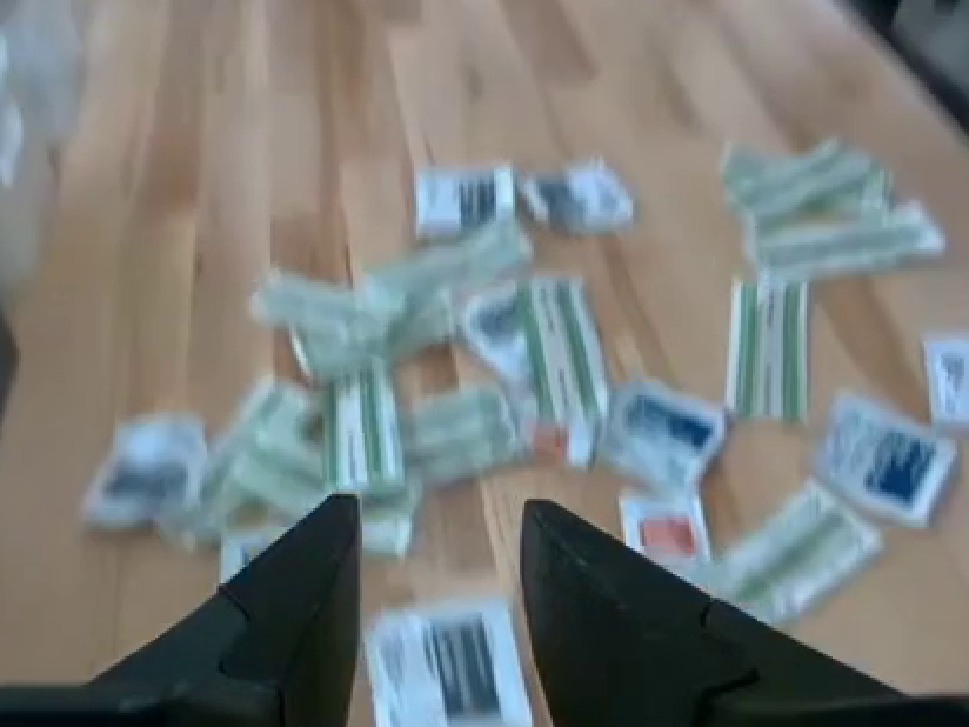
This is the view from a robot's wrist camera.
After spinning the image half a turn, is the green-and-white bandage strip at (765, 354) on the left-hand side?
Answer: yes
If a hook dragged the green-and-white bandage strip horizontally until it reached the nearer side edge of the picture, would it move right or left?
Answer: right
